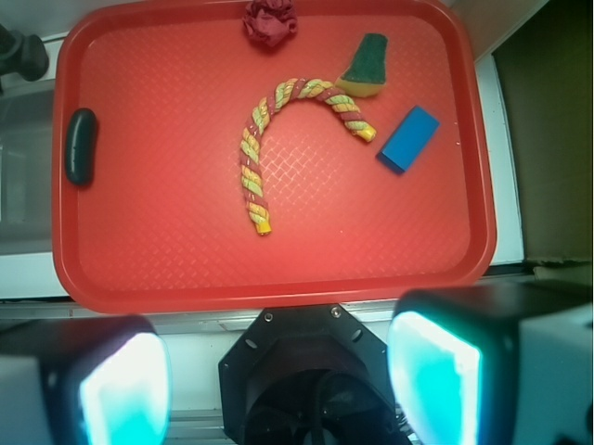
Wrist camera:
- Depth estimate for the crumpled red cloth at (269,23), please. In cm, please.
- ~26.8 centimeters
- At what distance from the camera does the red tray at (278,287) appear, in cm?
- ~27.9 centimeters
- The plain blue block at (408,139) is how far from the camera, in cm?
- ~28.1 centimeters
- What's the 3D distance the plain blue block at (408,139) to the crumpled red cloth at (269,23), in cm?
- ~16.5 centimeters
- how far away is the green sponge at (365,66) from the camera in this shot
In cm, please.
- ~27.1 centimeters
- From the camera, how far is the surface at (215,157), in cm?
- ~28.9 centimeters
